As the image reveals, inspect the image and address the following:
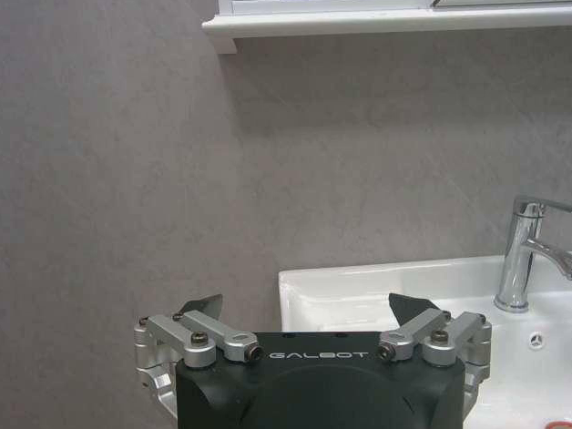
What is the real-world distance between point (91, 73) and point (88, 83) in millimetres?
16

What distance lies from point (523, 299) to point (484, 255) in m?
0.098

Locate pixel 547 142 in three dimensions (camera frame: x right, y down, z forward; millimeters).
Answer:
(451, -124, 611)

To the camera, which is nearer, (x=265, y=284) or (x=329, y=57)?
(x=329, y=57)

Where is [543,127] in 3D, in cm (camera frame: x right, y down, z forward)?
(43.9, -14.7, 60.5)

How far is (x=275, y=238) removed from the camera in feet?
2.065

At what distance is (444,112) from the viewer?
59.2 centimetres

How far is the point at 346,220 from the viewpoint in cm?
62.7

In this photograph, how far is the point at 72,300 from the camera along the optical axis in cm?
64.2

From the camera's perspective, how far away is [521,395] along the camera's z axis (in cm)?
54.4

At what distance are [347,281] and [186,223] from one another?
0.971 feet

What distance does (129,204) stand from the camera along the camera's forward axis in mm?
607

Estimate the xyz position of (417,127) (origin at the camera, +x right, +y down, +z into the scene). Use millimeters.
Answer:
(219, -146, 595)

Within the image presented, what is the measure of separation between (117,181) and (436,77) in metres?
0.552

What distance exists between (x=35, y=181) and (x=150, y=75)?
262 millimetres

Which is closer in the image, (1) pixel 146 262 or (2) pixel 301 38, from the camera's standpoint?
(2) pixel 301 38

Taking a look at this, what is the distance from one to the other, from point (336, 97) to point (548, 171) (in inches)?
15.73

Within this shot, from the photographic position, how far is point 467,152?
1.997 ft

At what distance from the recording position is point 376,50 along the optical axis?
56.6 cm

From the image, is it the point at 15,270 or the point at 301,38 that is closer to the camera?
the point at 301,38

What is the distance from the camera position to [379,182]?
614 millimetres
